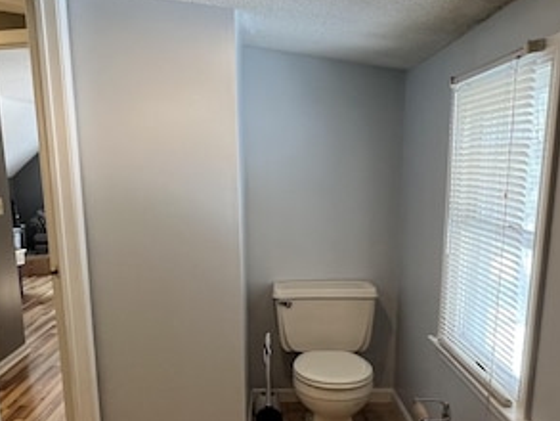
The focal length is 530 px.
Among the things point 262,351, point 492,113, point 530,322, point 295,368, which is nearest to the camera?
point 530,322

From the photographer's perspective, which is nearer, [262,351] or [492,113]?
[492,113]

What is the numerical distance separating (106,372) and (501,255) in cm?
169

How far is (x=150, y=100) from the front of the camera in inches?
86.2

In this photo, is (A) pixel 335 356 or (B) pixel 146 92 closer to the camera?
(B) pixel 146 92

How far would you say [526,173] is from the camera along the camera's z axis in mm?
1668

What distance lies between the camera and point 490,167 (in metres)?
1.92

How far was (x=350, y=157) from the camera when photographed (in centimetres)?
297

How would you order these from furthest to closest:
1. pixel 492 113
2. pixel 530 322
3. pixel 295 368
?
pixel 295 368 → pixel 492 113 → pixel 530 322

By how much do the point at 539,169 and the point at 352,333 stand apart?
1.42 meters

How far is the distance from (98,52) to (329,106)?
49.7 inches

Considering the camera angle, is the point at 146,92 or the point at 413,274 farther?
the point at 413,274

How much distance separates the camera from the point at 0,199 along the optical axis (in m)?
3.51

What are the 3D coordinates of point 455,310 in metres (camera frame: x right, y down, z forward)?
(0.68, 0.41, 2.17)

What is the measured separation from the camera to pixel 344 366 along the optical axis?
2499mm

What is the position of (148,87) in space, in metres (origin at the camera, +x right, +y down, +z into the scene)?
(-0.55, -0.49, 2.18)

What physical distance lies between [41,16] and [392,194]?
6.32 feet

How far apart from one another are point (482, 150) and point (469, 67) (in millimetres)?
351

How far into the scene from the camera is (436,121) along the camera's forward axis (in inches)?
98.2

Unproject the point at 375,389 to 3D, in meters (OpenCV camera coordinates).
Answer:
(0.55, 1.07, 3.11)

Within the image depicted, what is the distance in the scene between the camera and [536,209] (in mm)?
1586

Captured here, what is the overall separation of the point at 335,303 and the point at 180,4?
1562 millimetres

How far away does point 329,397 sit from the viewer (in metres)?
2.36
